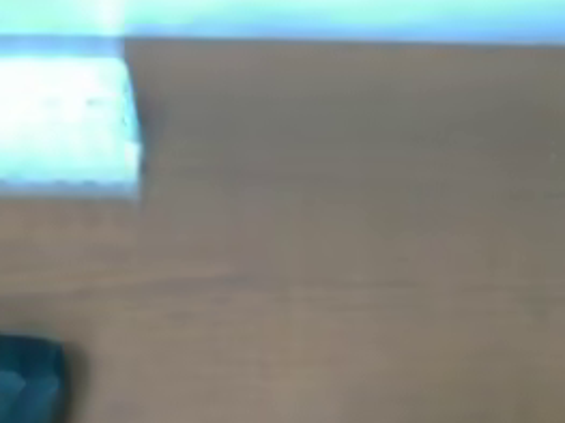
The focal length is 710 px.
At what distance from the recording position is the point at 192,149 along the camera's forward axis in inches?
22.65

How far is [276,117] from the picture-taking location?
0.600 metres

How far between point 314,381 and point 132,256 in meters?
0.162

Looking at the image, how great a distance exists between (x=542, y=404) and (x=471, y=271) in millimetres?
105

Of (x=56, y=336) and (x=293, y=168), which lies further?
(x=293, y=168)

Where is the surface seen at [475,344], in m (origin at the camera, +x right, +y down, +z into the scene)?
(0.127, 0.088, 0.464)

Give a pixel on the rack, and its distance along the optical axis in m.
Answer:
(1, 123), 0.482 m

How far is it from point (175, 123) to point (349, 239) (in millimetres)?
185

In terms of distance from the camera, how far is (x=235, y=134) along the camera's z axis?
0.587 m

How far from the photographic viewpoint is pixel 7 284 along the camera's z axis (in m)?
0.490

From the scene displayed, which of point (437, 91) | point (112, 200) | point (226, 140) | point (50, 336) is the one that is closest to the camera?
point (50, 336)

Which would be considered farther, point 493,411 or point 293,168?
point 293,168

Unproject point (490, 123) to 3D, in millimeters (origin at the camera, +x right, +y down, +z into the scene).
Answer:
(174, -73, 599)

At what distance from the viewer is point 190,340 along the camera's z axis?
18.22 inches

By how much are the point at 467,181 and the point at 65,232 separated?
31.0 cm

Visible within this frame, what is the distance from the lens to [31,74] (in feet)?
1.613

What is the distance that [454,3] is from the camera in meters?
0.624

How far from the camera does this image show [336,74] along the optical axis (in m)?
0.637
